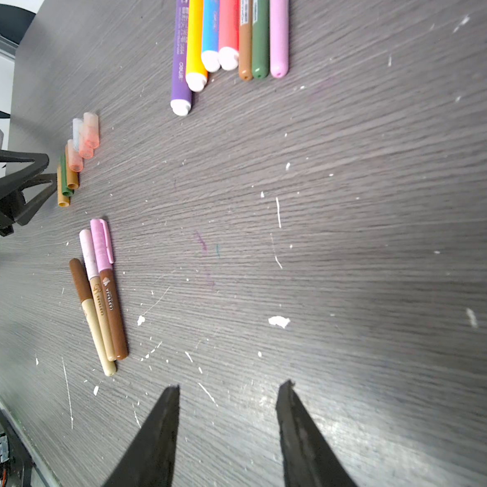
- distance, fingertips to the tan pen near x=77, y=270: 27.8 cm.
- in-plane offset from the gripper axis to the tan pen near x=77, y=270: 16.8 cm to the left / 8.2 cm down.
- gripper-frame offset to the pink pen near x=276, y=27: 2.9 cm to the right / 11.8 cm up / 13.2 cm forward.
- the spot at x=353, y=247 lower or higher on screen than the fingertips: Higher.
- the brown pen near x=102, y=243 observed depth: 28.2 cm.
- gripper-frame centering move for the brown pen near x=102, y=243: 12.7 cm to the left / 4.1 cm down.
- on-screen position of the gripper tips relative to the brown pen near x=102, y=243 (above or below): Below.
